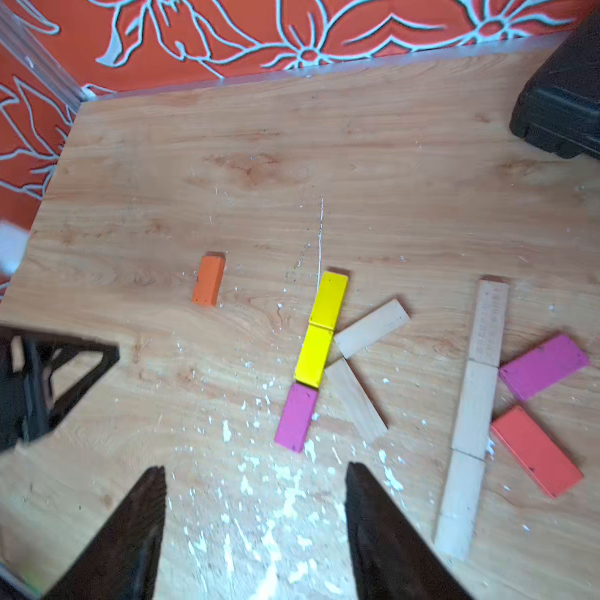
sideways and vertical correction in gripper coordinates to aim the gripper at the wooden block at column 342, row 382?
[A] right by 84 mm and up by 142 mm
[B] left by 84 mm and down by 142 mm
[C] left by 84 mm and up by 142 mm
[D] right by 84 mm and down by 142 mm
[D]
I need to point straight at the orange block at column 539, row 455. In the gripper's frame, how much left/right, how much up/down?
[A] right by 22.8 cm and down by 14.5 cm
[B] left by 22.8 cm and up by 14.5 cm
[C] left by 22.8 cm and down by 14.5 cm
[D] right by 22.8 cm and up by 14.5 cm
[A]
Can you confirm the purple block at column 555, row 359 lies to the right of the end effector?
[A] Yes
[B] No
[A]
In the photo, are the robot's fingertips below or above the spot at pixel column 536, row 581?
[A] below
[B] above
[B]
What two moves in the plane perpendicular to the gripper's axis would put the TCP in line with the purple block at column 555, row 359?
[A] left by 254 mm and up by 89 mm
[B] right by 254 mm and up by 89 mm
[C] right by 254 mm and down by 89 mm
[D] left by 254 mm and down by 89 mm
[C]
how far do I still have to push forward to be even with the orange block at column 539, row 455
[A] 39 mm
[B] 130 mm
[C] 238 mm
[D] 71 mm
[B]
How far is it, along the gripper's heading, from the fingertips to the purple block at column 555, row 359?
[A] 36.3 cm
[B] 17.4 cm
[B]
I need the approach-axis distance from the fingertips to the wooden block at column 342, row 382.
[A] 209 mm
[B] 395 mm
[A]
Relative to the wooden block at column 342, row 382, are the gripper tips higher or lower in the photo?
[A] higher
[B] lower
[B]
